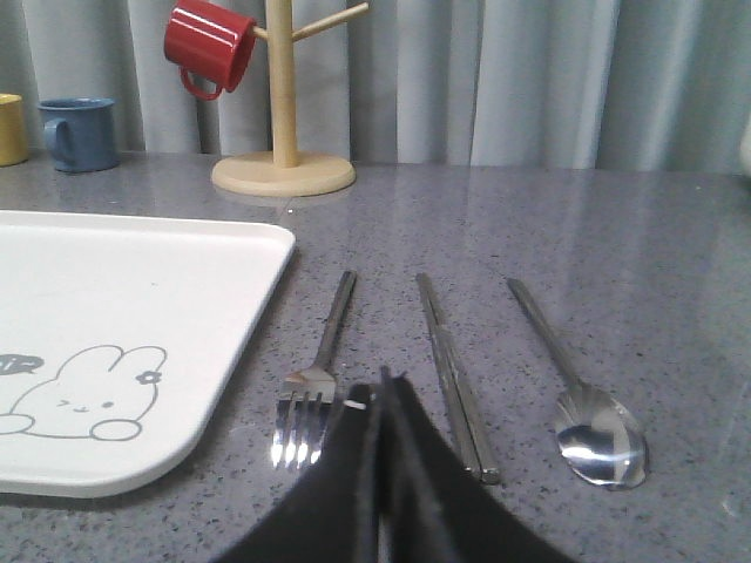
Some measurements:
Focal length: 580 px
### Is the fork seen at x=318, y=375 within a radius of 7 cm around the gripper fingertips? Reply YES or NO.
NO

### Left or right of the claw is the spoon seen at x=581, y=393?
right

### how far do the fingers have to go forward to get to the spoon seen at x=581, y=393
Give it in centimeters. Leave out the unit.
14.0

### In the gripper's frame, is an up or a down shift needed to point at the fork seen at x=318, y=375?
down

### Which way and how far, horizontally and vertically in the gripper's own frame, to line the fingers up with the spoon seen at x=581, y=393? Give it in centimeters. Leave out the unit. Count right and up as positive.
9.5, -8.1

